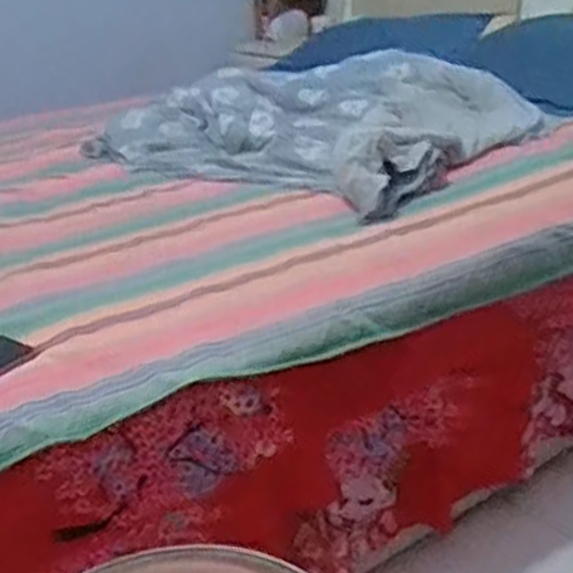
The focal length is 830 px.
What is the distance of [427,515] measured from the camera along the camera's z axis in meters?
1.309

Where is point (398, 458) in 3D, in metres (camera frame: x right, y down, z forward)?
(0.168, 0.257, 1.245)

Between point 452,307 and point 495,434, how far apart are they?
0.882 feet

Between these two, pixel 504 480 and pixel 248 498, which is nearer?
pixel 248 498

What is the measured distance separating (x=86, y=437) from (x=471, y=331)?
24.65 inches

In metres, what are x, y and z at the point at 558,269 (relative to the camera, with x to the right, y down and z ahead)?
(0.440, -0.027, 1.356)

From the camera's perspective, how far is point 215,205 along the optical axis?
4.905 feet

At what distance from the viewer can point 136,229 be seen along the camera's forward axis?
4.712 ft

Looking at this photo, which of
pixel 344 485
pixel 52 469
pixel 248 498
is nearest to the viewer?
pixel 52 469

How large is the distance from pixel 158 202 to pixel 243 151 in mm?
275

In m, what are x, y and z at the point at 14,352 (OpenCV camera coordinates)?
(-0.339, 0.082, 1.025)

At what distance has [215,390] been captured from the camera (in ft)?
3.328

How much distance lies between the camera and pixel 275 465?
108.2cm

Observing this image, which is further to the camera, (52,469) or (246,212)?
(246,212)

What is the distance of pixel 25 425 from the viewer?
0.887 metres

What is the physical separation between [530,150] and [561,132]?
14.1 cm

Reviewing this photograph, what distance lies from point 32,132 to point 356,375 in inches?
63.42

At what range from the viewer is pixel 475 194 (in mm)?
1504

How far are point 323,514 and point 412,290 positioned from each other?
1.098 feet

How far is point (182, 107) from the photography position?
1902mm

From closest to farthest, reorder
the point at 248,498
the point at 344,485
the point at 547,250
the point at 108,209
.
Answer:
the point at 248,498 → the point at 344,485 → the point at 547,250 → the point at 108,209

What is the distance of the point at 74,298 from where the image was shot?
1.173 meters

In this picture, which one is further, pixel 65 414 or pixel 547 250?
pixel 547 250
